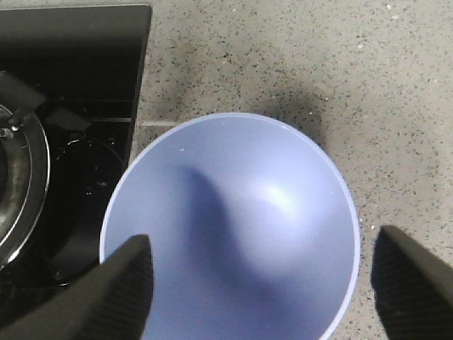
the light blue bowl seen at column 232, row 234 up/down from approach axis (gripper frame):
Down 9.3cm
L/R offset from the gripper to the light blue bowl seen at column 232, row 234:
Left 2.2cm
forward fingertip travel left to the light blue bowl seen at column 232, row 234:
16.1cm
